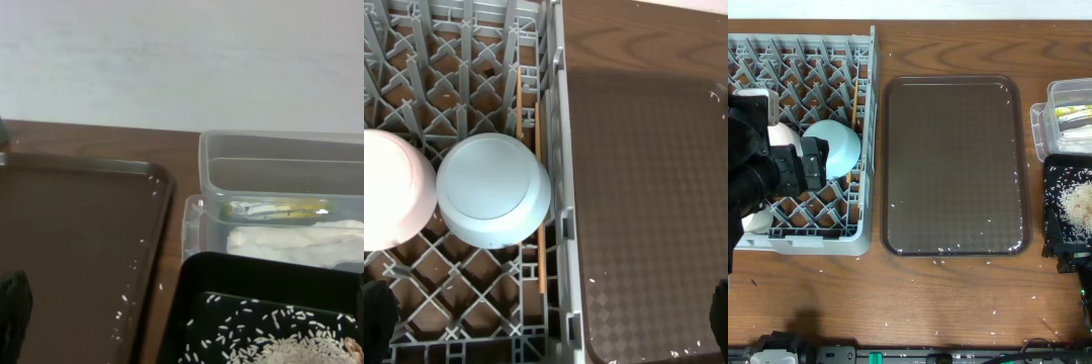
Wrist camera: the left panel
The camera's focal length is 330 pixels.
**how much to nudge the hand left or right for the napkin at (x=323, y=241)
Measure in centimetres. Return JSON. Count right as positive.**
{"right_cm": 13.7}

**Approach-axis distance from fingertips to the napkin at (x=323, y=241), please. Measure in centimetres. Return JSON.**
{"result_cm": 20.7}

